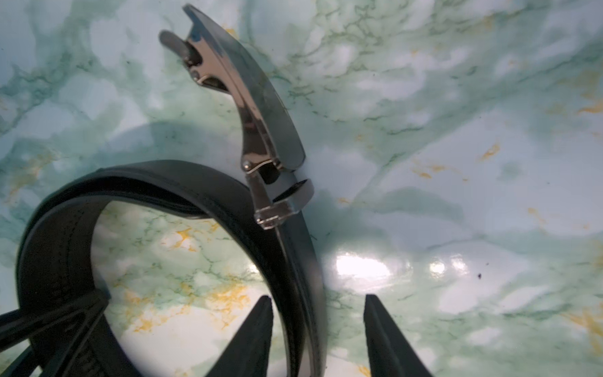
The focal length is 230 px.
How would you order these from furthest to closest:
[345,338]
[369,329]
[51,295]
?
[51,295], [345,338], [369,329]

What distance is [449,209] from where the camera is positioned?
0.110 m

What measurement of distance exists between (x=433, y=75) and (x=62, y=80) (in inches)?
8.81

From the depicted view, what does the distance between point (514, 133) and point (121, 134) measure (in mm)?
217

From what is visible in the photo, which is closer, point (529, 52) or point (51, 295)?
point (529, 52)

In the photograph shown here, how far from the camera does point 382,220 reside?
119mm

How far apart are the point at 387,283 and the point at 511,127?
0.302 feet

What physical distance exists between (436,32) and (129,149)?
18.3 cm

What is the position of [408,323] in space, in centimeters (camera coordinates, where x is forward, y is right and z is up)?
(12.7, 6.0, -7.0)

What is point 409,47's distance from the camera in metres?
0.101

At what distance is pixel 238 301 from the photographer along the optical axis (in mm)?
153

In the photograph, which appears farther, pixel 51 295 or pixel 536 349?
pixel 51 295

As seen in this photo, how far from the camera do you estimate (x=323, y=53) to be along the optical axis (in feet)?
0.362

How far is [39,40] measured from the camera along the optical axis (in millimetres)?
151

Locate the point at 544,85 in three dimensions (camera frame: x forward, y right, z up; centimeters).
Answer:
(9.0, 10.3, 4.1)

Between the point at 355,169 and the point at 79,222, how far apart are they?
18.0 cm

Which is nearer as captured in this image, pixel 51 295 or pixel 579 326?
pixel 579 326

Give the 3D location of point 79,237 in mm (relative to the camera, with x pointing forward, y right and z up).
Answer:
(163, -152, -31)

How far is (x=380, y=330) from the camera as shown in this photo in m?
0.074

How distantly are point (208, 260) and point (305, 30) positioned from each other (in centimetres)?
13.8

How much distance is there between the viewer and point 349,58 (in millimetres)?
108

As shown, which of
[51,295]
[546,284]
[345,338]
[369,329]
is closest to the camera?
[369,329]

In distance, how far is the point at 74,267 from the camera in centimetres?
16.9
